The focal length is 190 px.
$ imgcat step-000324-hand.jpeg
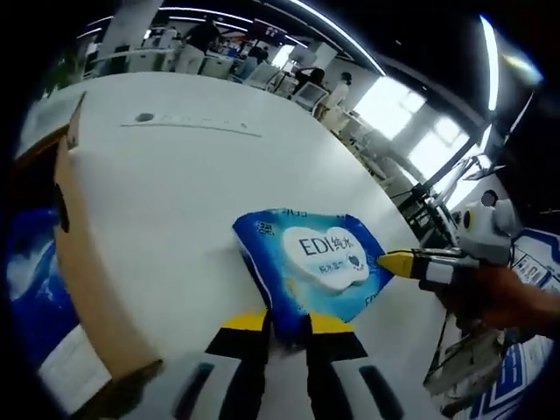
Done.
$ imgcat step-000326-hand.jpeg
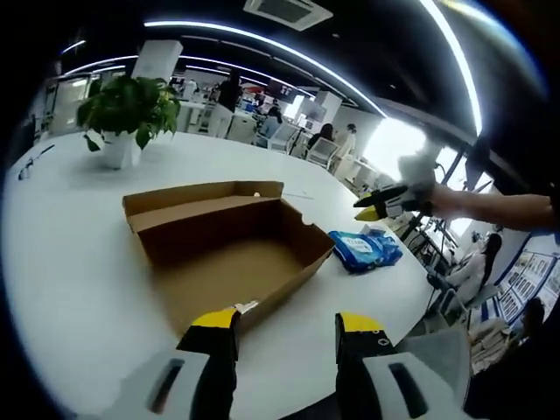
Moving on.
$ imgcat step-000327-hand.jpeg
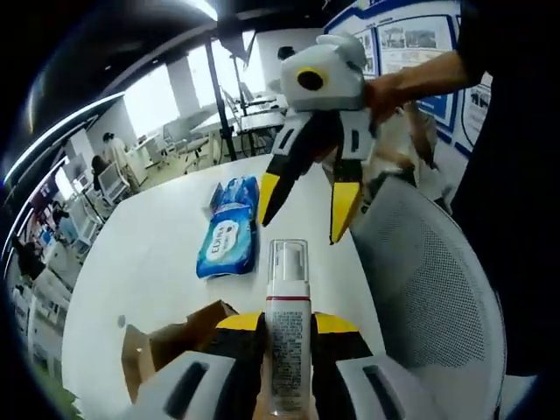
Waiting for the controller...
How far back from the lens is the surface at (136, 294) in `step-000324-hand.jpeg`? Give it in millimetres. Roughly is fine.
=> I'd estimate 98 mm.
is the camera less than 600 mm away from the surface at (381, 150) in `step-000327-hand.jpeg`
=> no
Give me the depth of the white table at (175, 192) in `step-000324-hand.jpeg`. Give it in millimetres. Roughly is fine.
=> Its depth is about 170 mm.
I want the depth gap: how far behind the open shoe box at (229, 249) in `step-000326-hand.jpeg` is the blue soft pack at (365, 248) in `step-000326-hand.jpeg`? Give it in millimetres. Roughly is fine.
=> The blue soft pack at (365, 248) in `step-000326-hand.jpeg` sits 135 mm further back.
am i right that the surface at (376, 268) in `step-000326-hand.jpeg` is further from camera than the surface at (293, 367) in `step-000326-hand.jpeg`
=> yes
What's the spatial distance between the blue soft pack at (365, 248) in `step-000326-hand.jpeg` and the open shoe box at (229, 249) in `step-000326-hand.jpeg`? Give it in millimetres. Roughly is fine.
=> My estimate is 344 mm.
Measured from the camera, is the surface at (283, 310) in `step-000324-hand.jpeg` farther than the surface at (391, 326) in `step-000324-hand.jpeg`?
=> no
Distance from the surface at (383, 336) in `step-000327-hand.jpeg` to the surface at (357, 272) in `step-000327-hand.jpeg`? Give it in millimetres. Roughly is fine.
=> It's about 134 mm.
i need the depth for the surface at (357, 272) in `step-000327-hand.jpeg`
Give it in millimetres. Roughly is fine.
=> Its depth is about 323 mm.
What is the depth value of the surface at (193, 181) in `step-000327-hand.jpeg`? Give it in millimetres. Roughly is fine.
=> Depth: 689 mm.
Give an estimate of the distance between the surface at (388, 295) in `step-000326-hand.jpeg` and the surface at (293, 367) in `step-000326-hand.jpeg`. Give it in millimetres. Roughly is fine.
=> approx 334 mm
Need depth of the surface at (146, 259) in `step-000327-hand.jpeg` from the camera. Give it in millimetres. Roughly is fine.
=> Estimated at 422 mm.
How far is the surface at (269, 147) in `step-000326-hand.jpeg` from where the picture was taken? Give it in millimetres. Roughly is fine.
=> Close to 2540 mm.
